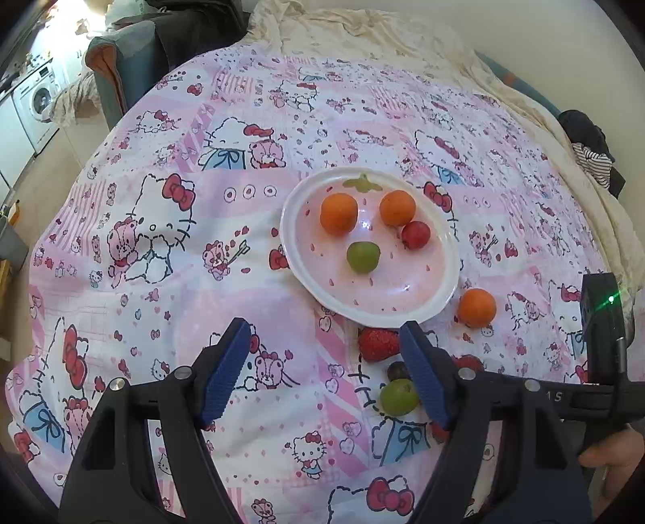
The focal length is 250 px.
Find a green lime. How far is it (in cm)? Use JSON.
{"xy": [363, 255], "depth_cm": 23.2}
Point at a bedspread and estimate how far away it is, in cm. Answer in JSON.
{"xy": [162, 244], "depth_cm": 20.8}
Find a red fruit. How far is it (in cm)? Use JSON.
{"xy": [377, 344], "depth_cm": 18.8}
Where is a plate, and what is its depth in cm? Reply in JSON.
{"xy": [410, 284], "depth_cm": 25.2}
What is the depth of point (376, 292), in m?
0.241
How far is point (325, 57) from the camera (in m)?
0.617
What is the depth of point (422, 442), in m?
0.155
